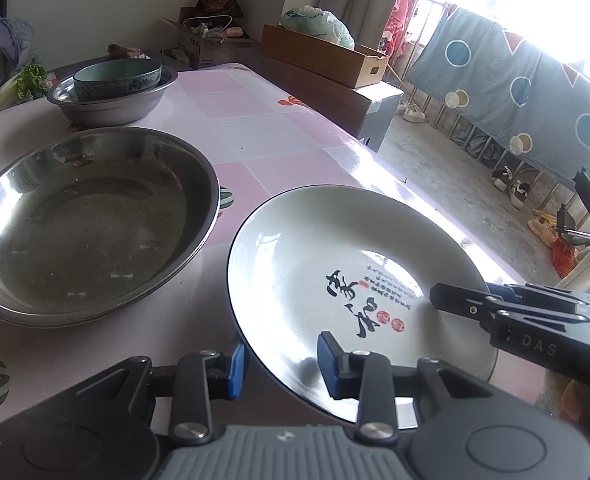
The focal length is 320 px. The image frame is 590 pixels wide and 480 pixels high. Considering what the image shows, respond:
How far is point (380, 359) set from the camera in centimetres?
9.4

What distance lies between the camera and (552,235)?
1.459 m

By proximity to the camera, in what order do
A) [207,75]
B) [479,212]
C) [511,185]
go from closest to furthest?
1. [207,75]
2. [479,212]
3. [511,185]

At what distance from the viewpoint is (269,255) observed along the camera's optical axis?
0.634ft

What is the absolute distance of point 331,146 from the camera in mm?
369

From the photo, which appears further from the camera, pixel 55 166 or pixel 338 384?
pixel 55 166

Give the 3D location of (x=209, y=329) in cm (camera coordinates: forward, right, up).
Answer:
(17.1, -4.9, -5.1)

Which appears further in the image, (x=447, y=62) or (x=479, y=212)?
(x=447, y=62)

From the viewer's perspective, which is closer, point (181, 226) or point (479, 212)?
point (181, 226)

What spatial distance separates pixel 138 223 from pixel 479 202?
1777mm

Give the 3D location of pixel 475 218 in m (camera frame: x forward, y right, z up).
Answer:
(1.403, 0.907, 0.122)

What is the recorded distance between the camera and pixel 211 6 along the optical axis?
1.374m

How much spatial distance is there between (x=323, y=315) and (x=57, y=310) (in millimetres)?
164

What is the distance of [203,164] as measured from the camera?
0.226 metres

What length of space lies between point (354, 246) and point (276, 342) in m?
0.103

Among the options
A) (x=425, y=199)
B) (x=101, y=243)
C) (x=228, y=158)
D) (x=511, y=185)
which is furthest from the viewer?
(x=511, y=185)

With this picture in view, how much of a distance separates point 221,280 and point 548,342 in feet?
0.639

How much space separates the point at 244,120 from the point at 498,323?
1.143 feet

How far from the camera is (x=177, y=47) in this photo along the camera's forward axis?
60.33 inches

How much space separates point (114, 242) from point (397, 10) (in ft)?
8.943

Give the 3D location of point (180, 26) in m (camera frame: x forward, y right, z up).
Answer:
(1.423, -0.631, 1.234)

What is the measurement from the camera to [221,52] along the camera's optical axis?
1.425 m

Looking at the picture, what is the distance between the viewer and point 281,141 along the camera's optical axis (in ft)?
1.144
